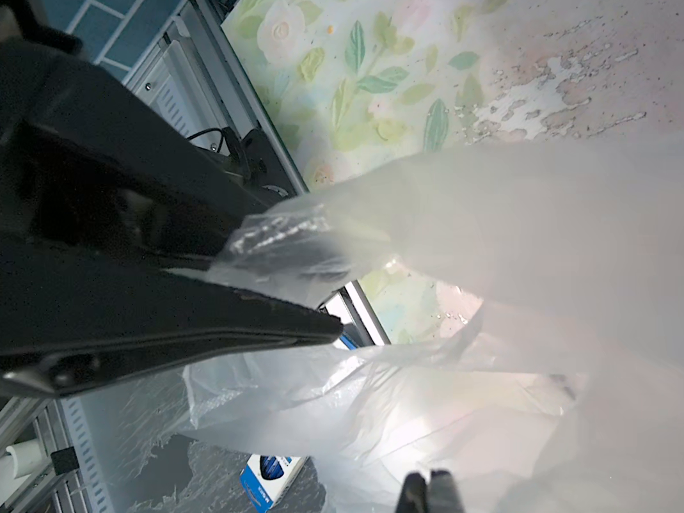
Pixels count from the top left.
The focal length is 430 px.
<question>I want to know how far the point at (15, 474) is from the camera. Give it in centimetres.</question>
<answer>72.2 centimetres</answer>
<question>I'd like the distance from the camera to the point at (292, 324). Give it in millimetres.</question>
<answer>122 millimetres</answer>
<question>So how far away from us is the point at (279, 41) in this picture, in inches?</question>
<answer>19.5 inches</answer>
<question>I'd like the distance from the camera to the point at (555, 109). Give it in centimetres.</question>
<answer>32.3 centimetres</answer>
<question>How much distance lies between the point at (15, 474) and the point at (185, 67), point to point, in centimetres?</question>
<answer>59.7 centimetres</answer>
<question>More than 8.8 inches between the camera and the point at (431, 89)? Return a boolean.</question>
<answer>true</answer>
